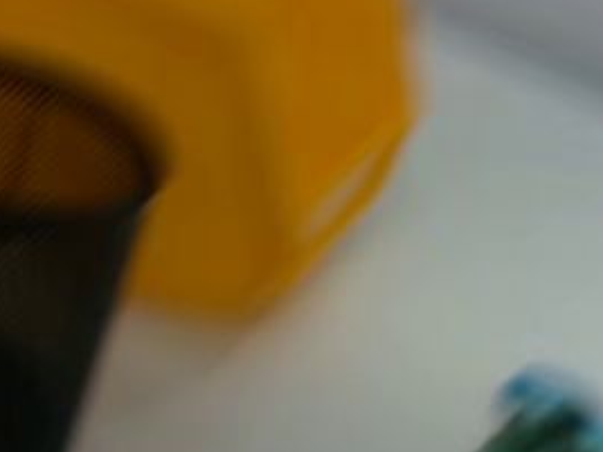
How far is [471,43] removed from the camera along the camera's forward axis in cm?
106.6

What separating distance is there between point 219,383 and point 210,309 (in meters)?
0.051

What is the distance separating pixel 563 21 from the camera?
3.495 feet

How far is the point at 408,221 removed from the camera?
755 mm

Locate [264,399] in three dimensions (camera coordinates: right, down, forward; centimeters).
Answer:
(-1.5, 6.9, 54.7)

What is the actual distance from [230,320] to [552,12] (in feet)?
1.840

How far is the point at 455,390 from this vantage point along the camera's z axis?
61.8 cm

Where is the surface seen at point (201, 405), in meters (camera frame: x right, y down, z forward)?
(-0.038, 0.069, 0.525)

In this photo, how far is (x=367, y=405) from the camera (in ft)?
1.889

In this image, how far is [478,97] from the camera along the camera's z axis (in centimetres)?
101.7

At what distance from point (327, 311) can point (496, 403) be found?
0.085 m

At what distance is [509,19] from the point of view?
1.072 m

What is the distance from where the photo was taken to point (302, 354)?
1.936 ft

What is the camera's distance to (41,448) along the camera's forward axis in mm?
437

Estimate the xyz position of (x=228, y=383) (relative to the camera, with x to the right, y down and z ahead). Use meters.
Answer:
(-0.029, 0.063, 0.547)

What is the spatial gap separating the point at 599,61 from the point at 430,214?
361 mm
